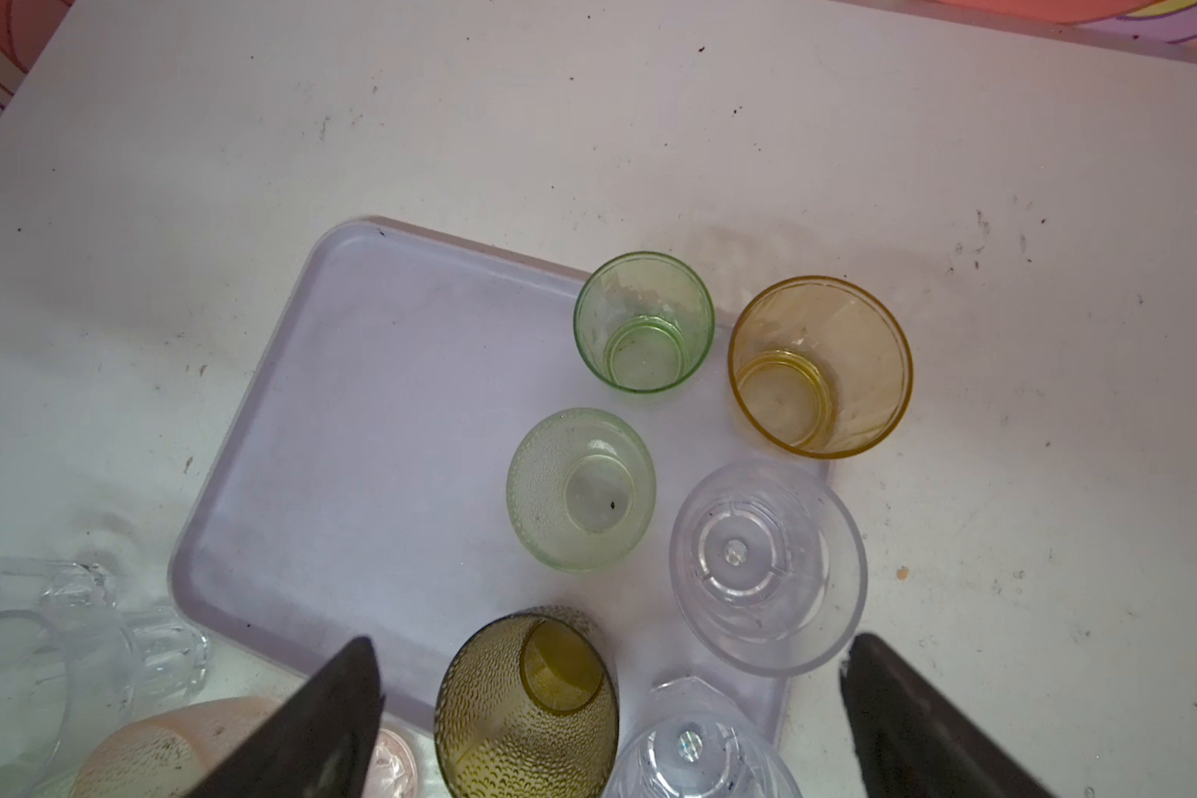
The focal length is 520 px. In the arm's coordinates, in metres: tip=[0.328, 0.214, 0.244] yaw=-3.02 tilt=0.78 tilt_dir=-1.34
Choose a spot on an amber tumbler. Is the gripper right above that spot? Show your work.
Amber tumbler: at (817, 355)
Going straight down, the gripper lands at: (640, 578)
Gap right in the picture ≈ 0.113 m
Gap up in the picture ≈ 0.122 m
Picture right, in the arm's axes = (cos(yaw), sin(yaw)) = (cos(-3.02), sin(-3.02)) = (-0.993, -0.121)
Picture up, in the arm's axes = (-sin(yaw), cos(yaw)) = (0.121, -0.993)
Move = gap right × picture right + gap up × picture up = 0.113 × (-0.993, -0.121) + 0.122 × (0.121, -0.993) = (-0.097, -0.135) m
New position = tip + move = (0.328, 0.214) + (-0.097, -0.135) = (0.231, 0.079) m
Length of the move = √((-0.097)² + (-0.135)²) = 0.166 m
Lined up (within 0.02 m)? 0.166 ≥ 0.02, so no
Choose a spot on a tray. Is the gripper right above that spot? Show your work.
Tray: at (348, 532)
Going straight down, the gripper lands at: (640, 578)
Gap right in the picture ≈ -0.187 m
Gap up in the picture ≈ 0.027 m
Picture right, in the arm's axes = (cos(yaw), sin(yaw)) = (cos(-3.02), sin(-3.02)) = (-0.993, -0.121)
Picture up, in the arm's axes = (-sin(yaw), cos(yaw)) = (0.121, -0.993)
Move = gap right × picture right + gap up × picture up = -0.187 × (-0.993, -0.121) + 0.027 × (0.121, -0.993) = (0.189, -0.004) m
New position = tip + move = (0.328, 0.214) + (0.189, -0.004) = (0.517, 0.210) m
Length of the move = √(0.189² + (-0.004)²) = 0.189 m
Lined up (within 0.02 m)? 0.189 ≥ 0.02, so no
